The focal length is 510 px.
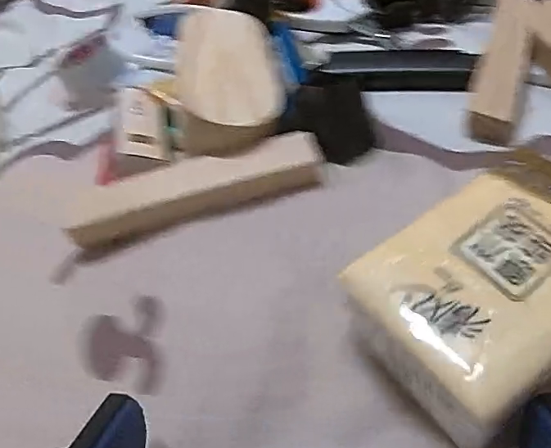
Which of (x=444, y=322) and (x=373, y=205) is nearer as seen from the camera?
(x=444, y=322)

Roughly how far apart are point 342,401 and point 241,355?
0.033m

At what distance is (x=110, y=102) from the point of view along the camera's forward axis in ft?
0.911

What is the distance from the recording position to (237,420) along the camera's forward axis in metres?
0.125

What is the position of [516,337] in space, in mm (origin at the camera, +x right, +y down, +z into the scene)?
(51, 24, 97)

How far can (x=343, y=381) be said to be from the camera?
127mm

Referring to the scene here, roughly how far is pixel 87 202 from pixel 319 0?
0.537ft

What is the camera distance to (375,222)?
0.163m

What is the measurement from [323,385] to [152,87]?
0.162m

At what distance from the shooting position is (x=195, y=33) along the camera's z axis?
0.693ft

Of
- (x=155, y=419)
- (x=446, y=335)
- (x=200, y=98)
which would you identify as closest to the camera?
(x=446, y=335)

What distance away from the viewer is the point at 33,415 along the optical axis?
0.141 m

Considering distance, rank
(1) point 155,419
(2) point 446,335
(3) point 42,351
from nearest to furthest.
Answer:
(2) point 446,335, (1) point 155,419, (3) point 42,351

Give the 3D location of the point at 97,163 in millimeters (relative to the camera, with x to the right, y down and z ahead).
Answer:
(-87, -30, 235)

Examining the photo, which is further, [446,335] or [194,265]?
[194,265]

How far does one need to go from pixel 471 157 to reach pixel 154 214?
117mm

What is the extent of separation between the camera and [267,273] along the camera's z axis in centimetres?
15.9

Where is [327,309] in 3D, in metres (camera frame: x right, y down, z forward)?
(0.015, 0.025, 0.144)

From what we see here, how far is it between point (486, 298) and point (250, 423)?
67mm

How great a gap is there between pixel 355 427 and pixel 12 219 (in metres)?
0.192

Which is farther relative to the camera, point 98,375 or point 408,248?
point 98,375

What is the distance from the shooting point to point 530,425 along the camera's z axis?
3.76 inches

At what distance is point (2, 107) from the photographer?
0.304 metres
